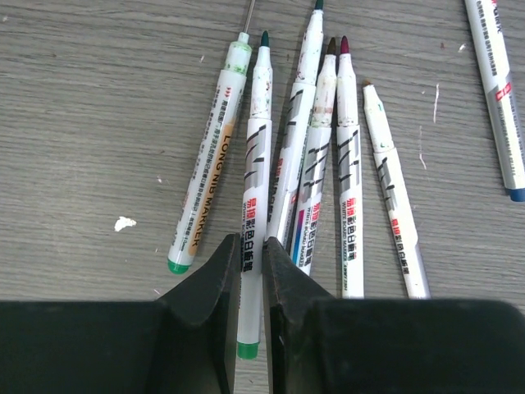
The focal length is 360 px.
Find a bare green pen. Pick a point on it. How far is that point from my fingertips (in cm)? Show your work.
Where the fingertips would meet: at (250, 244), depth ≈ 14.9 cm
Bare green pen: at (254, 164), depth ≈ 14.7 cm
Forward = object depth - fingertip depth = 14.7 - 14.9 = -0.2 cm
Right of the fingertips ≈ 0.2 cm
Down from the fingertips ≈ -3.3 cm
Distance = √(forward² + right² + down²) = √((-0.2)² + 0.2² + (-3.3)²) = 3.3 cm
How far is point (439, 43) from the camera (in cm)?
15.2
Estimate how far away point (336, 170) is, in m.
0.16
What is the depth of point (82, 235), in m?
0.17
